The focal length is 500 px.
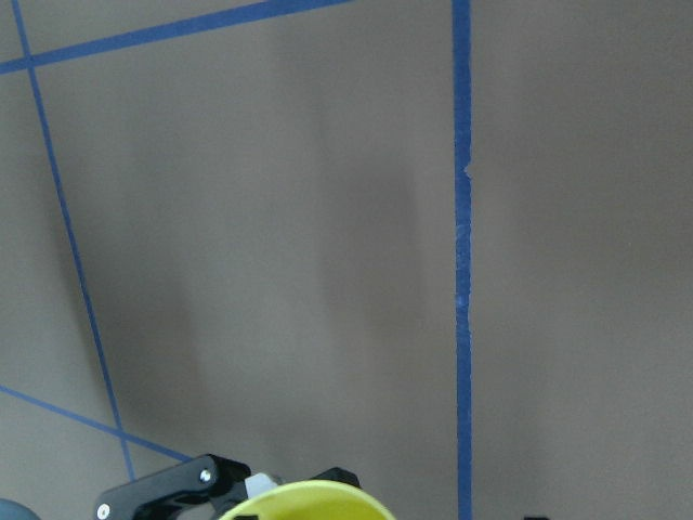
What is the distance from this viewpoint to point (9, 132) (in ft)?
1.597

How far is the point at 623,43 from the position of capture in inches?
9.10

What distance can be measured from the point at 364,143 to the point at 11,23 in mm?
358

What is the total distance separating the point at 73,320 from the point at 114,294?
8.7 centimetres

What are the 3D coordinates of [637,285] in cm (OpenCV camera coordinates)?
(15.1, 1.4, 26.0)

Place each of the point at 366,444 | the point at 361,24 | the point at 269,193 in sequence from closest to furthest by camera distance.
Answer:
the point at 361,24
the point at 269,193
the point at 366,444

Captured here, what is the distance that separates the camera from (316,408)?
1.305 feet

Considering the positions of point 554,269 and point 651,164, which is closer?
point 651,164

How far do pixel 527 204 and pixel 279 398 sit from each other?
254 mm

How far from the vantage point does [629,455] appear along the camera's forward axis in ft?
0.944

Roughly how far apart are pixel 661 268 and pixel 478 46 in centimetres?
14.7

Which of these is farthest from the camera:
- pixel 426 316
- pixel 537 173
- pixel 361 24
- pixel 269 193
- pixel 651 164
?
pixel 269 193

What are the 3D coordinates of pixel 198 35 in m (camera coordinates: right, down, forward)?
(-0.102, -0.154, 0.344)

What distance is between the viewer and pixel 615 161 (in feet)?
0.812

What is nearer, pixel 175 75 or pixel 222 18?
pixel 222 18

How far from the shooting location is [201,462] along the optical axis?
22.3cm

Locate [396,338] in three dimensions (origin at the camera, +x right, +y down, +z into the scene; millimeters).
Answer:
(34, 55, 341)

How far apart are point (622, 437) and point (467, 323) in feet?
0.351

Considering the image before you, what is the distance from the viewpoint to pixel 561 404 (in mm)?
298

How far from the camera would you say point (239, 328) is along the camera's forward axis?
41.3cm

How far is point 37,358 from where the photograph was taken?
1.949ft

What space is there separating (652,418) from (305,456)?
0.262 meters

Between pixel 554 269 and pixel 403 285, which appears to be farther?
pixel 403 285
